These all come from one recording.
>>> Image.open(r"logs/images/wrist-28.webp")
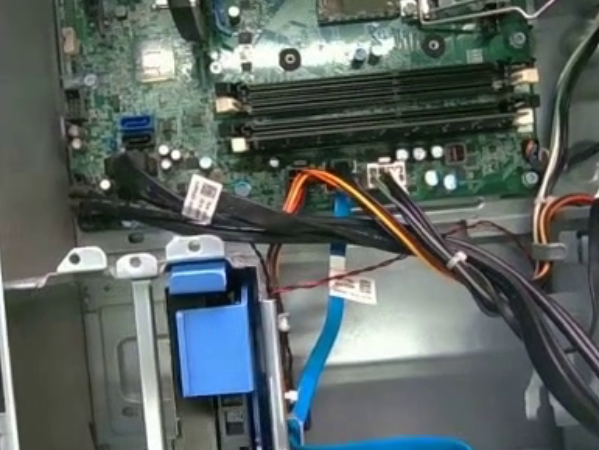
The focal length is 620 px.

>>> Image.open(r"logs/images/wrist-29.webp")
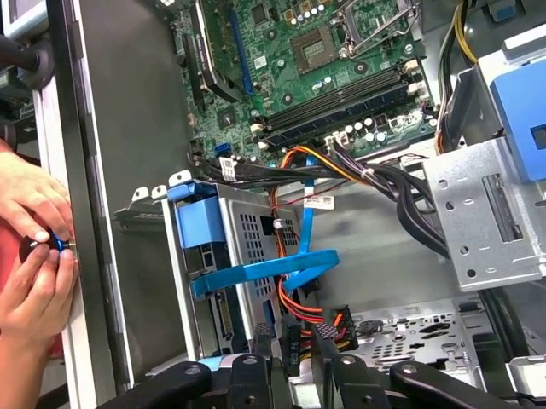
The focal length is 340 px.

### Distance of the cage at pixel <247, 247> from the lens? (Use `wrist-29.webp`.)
The camera depth at the cage at pixel <247, 247> is 23.1 cm.

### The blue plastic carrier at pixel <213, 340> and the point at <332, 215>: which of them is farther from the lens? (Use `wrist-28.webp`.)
Between the blue plastic carrier at pixel <213, 340> and the point at <332, 215>, the more distant from the lens is the point at <332, 215>.

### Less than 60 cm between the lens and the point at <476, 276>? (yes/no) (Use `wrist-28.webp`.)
Yes.

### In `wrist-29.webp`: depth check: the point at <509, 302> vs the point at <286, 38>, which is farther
Seen from the camera, of the point at <509, 302> and the point at <286, 38> the further one is the point at <286, 38>.

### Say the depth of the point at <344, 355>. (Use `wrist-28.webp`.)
Measured from the camera, the point at <344, 355> is 34.7 cm away.

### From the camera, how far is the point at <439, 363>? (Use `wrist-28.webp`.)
The distance between the camera and the point at <439, 363> comes out to 34.9 cm.

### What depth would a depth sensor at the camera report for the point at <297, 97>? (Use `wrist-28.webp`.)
The camera depth at the point at <297, 97> is 32.4 cm.

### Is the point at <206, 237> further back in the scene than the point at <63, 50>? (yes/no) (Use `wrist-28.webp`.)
No.

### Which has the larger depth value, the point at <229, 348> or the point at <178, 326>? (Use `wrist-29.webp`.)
For the point at <229, 348> versus the point at <178, 326>, the deeper object is the point at <178, 326>.

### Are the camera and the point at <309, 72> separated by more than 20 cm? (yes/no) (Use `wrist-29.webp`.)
Yes.

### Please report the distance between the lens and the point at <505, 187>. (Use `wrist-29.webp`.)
Relative to the camera, the point at <505, 187> sits at a depth of 14.2 cm.

